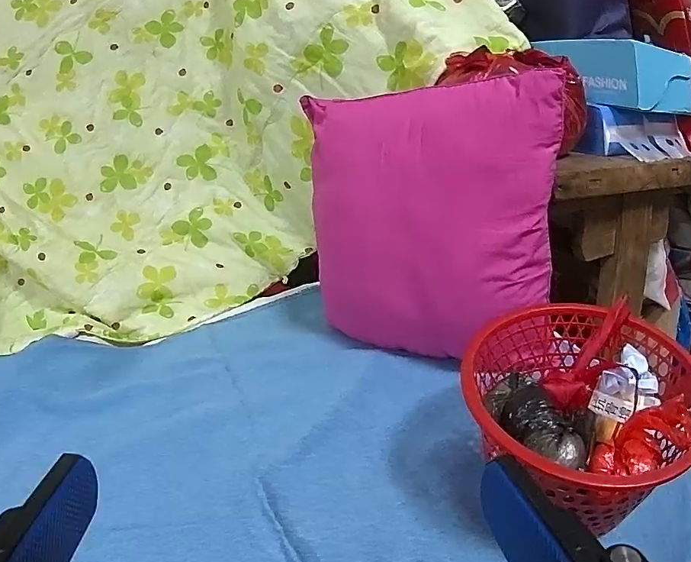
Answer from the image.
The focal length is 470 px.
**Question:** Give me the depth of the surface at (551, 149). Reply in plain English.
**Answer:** From the viewpoint of this photo, the surface at (551, 149) is 482 millimetres away.

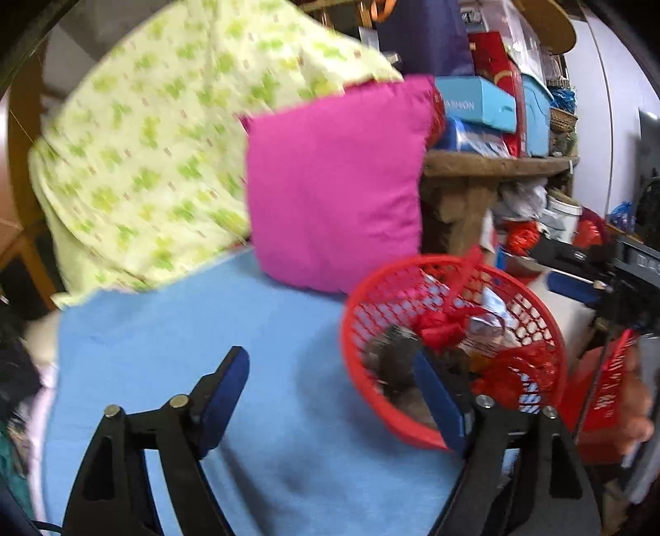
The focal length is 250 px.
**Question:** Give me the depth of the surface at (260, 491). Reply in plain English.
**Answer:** From the viewpoint of this photo, the surface at (260, 491) is 206 millimetres away.

